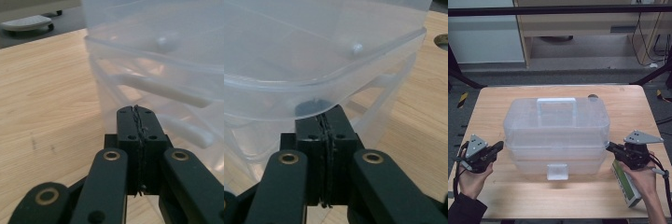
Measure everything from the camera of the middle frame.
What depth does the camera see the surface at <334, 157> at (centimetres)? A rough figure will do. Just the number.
8
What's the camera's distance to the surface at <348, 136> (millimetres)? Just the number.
84
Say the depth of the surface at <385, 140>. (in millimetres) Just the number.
268
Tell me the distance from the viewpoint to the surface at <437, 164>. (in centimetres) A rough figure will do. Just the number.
25
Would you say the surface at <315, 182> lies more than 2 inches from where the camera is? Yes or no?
Yes
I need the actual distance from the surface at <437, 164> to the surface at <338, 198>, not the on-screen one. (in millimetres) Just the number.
196
